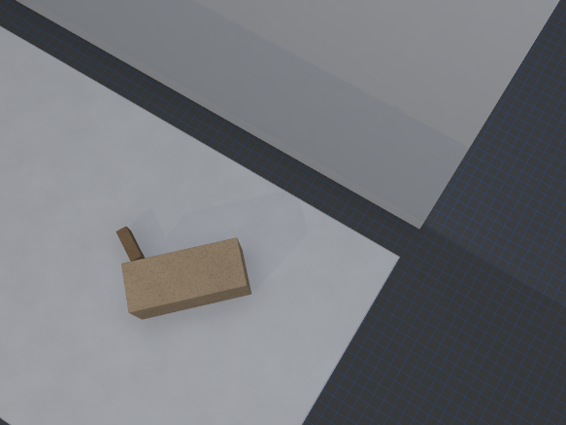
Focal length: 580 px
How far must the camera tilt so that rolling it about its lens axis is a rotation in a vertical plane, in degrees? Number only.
71

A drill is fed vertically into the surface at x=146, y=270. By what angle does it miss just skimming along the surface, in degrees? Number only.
90

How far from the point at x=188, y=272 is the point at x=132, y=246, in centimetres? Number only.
12

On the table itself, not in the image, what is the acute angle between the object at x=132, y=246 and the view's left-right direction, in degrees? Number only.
61

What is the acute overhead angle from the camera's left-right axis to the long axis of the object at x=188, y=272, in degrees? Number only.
12

